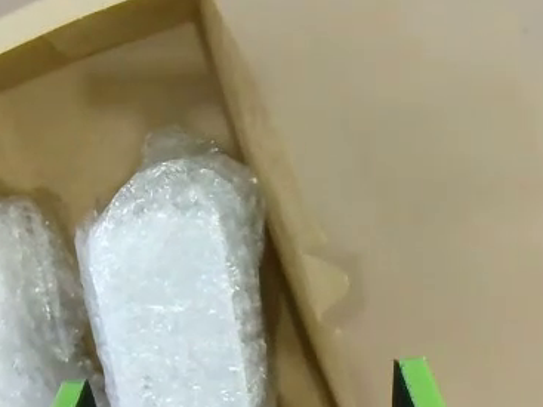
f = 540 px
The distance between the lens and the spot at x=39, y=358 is 0.187 meters.
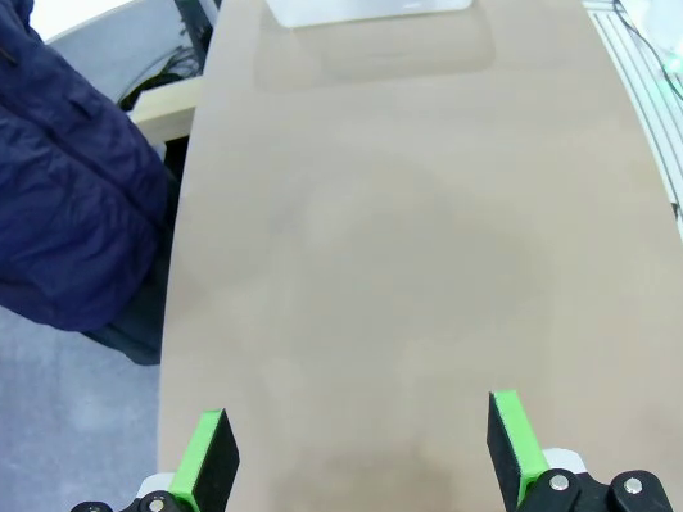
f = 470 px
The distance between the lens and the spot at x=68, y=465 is 1.427 meters.
